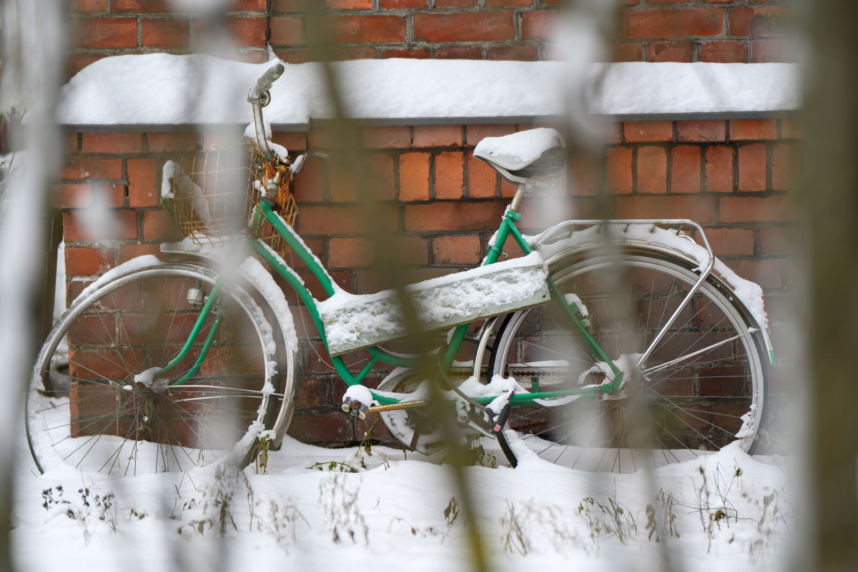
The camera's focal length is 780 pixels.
distance from camera to the bicycle?
Answer:
201 cm
Would the wire basket make it through a 20 cm-wide passage?
Answer:
no
The bicycle length?
Answer:
174 cm
I'm wondering how far the wire basket at 226,194 is from the bicycle at 531,311.
Answer:
81 cm
